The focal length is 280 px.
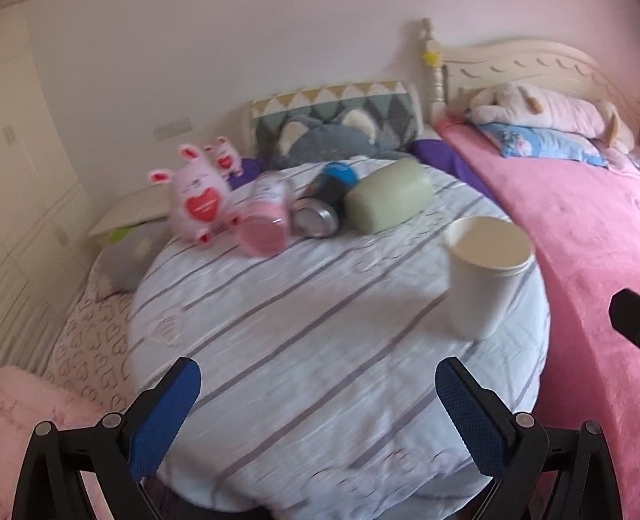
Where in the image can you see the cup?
(486,277)

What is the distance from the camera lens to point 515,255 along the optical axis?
17.6 centimetres

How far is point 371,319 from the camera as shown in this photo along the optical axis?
26.7cm

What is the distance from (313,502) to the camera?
163mm

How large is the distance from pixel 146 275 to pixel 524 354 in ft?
1.673

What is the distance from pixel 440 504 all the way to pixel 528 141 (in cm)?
116.4

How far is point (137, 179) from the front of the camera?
4.894ft

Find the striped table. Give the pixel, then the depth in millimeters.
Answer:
(276,344), 264 millimeters

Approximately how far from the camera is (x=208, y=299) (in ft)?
1.071

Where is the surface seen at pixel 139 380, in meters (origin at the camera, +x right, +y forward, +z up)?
(-0.202, 0.250, -0.131)

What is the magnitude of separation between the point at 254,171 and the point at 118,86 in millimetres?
1097

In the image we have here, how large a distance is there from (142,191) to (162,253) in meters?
1.424

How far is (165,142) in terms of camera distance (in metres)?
1.335

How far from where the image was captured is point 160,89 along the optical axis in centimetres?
113.0

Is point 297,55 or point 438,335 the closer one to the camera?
point 438,335

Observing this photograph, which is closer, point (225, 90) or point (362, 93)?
point (362, 93)

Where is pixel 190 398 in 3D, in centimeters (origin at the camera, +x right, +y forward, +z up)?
(-5.1, 9.4, -5.4)

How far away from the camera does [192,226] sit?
408 mm

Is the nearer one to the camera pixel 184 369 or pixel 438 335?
pixel 184 369
